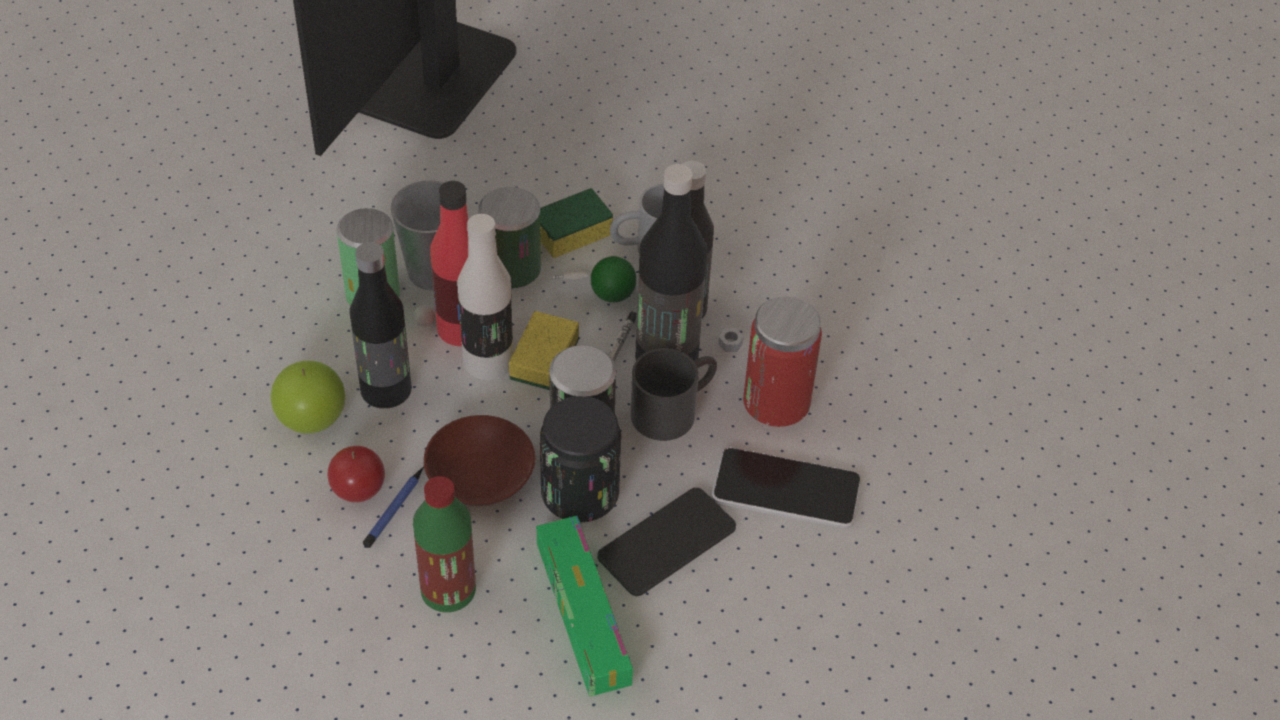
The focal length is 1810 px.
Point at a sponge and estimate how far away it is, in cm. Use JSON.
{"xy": [574, 222], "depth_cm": 225.2}
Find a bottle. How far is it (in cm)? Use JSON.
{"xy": [379, 333], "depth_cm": 199.9}
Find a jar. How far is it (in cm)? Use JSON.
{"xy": [580, 458], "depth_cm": 191.3}
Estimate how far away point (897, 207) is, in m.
2.339
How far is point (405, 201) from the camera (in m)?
2.183
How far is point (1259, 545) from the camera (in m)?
2.011
